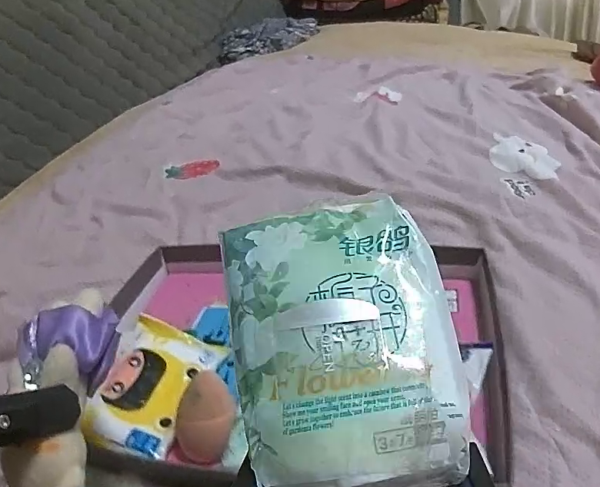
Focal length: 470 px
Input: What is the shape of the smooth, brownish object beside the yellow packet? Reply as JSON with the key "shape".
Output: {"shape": "egg-shaped"}
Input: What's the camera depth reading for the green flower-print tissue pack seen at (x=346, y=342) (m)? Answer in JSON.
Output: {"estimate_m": 0.101}
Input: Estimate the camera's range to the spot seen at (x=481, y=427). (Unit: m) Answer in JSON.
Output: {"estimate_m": 0.244}
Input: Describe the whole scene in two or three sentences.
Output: A green, flower-printed plastic pack is held up in front of the camera, over an open box with a pink inside. In and around the box are a yellow and white packet with a cartoon face, a smooth brownish object and a plush-looking item with shiny purple fabric. Underneath is a pinkish cloth with strawberry and white animal prints, and a grey quilted panel stands behind it.
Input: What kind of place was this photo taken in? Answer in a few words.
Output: On a bed
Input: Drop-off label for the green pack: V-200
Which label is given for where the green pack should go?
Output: The green pack should go to V-200.
